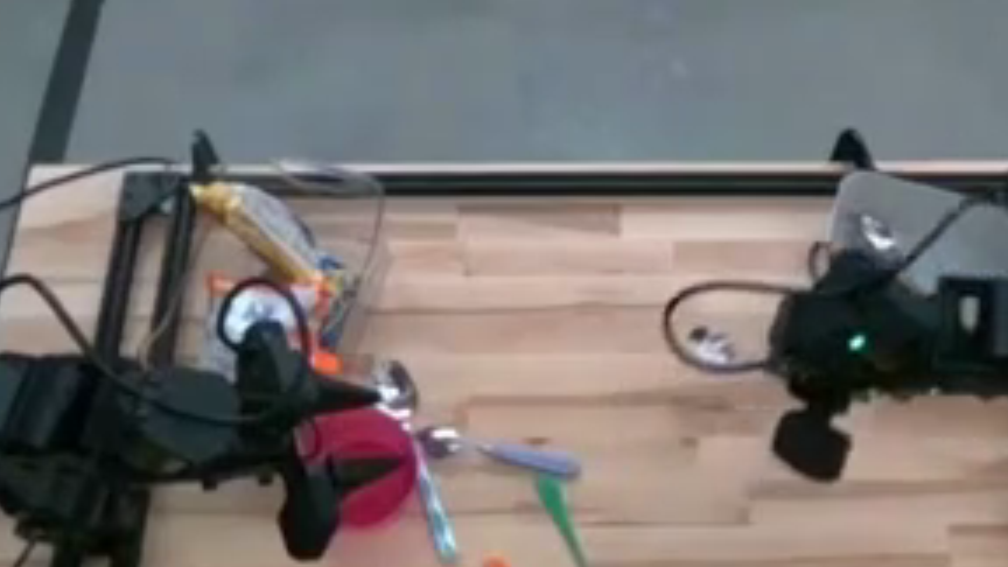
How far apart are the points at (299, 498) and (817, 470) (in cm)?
39.8
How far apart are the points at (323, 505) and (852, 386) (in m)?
0.411
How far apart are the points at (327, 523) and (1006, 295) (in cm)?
49.1
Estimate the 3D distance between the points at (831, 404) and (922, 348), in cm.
13.0
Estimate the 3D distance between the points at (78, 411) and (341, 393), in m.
0.200
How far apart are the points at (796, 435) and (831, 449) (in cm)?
3.5
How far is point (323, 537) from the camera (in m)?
0.779
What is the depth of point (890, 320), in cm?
76.6
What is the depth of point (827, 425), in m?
0.882
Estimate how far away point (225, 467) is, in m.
0.784
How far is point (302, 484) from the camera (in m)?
0.778
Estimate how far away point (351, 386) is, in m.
0.877
